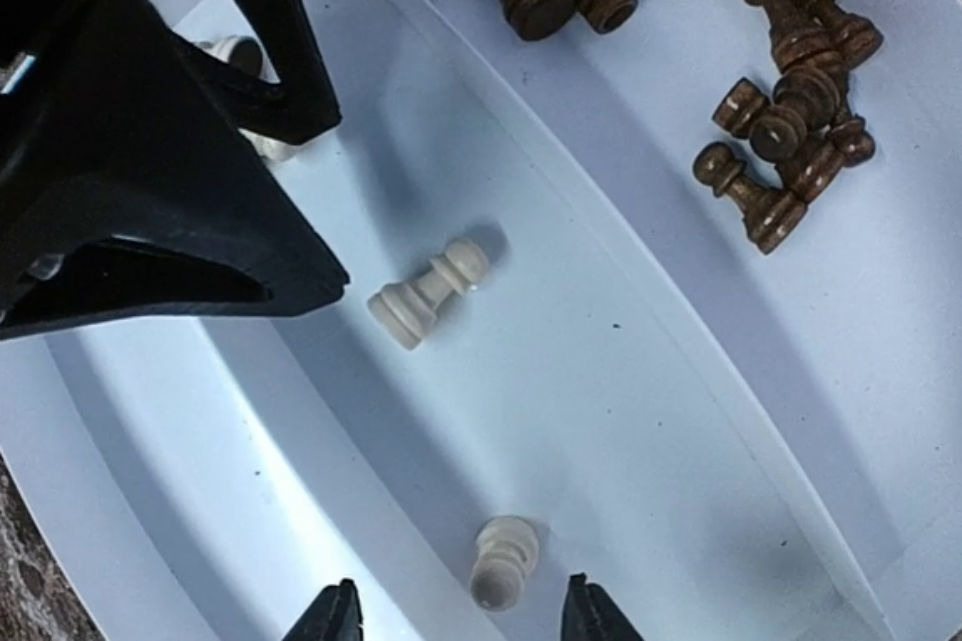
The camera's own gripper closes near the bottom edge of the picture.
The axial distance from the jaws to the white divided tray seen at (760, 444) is 0.033 m.
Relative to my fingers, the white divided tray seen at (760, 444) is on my right.
